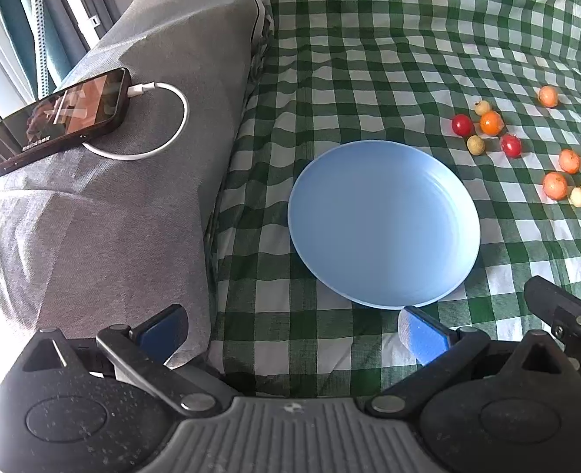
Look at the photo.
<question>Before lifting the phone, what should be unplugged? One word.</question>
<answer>Cable</answer>
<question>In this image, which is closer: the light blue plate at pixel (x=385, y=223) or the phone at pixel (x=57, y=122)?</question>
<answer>The phone</answer>
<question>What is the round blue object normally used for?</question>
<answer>It is normally used for serving or holding food.</answer>
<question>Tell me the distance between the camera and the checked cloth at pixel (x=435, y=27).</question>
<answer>Around 18.7 inches</answer>
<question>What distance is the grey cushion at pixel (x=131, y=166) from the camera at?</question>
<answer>Around 8.0 inches</answer>
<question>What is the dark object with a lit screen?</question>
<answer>It is a phone.</answer>
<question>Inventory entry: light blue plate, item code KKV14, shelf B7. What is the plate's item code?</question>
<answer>The plate's item code is KKV14.</answer>
